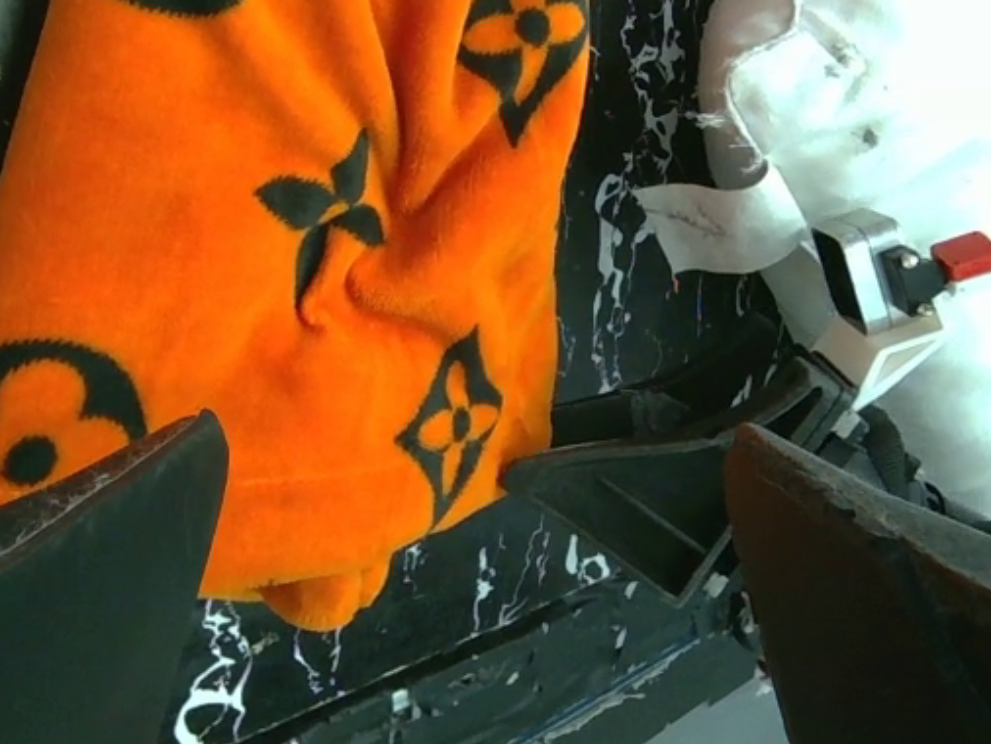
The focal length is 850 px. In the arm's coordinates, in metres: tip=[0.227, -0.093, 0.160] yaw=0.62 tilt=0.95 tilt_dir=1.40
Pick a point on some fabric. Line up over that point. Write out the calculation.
Fabric: at (267, 259)
Where the gripper would land: (194, 310)
Error right in the image ≈ 0.022 m
Error up in the image ≈ 0.010 m
Image right, in the arm's axes = (cos(yaw), sin(yaw)) = (cos(0.62), sin(0.62)) = (0.814, 0.581)
Image up, in the arm's axes = (-sin(yaw), cos(yaw)) = (-0.581, 0.814)
Move = error right × image right + error up × image up = 0.022 × (0.814, 0.581) + 0.010 × (-0.581, 0.814) = (0.012, 0.021) m
Target = tip + move = (0.227, -0.093) + (0.012, 0.021) = (0.239, -0.072) m
Length of the move = √(0.012² + 0.021²) = 0.024 m
Lined up already (within 0.02 m)? 0.024 ≥ 0.02, so no
